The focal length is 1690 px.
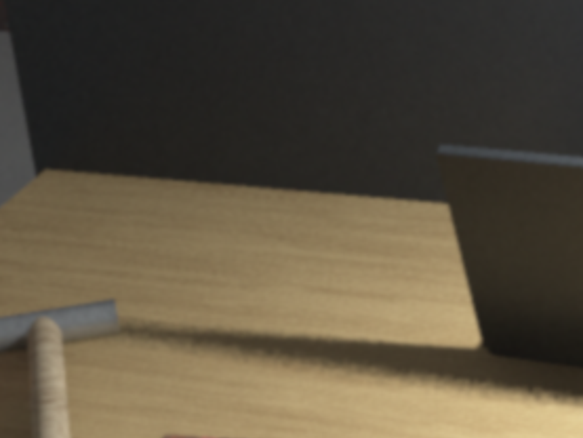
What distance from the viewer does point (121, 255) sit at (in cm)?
139.8

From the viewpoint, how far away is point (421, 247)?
1.359 m

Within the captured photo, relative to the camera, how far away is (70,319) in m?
1.260

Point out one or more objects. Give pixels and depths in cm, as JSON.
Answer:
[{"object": "hammer", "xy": [49, 417], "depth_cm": 113.0}]

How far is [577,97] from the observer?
1340 mm
